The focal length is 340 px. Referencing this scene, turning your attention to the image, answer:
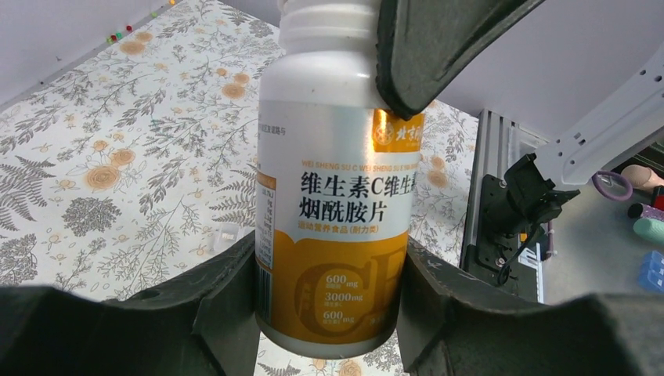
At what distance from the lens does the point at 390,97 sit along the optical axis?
3.21 inches

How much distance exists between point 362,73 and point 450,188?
57.0 centimetres

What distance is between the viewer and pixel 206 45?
2.188 feet

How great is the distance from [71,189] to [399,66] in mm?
510

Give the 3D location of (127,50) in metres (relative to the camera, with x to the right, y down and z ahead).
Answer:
(-0.376, -0.257, 0.607)

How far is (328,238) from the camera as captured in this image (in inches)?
3.57

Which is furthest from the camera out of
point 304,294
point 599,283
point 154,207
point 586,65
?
point 586,65

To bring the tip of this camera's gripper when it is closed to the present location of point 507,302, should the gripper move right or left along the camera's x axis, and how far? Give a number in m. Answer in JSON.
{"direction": "right", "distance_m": 0.037}

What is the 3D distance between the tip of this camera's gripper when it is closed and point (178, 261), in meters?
0.34

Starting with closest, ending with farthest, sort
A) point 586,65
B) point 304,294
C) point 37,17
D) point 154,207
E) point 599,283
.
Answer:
1. point 304,294
2. point 154,207
3. point 37,17
4. point 599,283
5. point 586,65

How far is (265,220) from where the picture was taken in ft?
0.32

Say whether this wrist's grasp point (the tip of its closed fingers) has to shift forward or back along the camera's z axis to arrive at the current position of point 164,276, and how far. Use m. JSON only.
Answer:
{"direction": "forward", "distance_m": 0.259}

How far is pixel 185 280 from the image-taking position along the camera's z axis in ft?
0.28

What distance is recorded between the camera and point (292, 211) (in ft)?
0.30

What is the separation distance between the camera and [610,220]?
670 millimetres

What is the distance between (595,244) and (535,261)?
16.1cm

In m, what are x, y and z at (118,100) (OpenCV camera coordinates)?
(-0.348, -0.147, 0.539)

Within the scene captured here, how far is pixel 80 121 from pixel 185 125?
0.15 metres

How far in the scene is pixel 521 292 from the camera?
20.29 inches

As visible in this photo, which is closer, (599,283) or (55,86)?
(55,86)

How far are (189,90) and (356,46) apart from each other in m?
0.58

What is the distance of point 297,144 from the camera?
0.09m

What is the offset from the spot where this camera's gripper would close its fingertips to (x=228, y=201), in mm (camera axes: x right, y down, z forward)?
(-150, -4, 337)

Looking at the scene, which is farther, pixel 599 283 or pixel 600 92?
pixel 600 92

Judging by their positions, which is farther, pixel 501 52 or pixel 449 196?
pixel 501 52

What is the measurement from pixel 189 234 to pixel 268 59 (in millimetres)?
417

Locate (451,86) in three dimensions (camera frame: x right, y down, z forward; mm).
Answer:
(272, -243, 776)
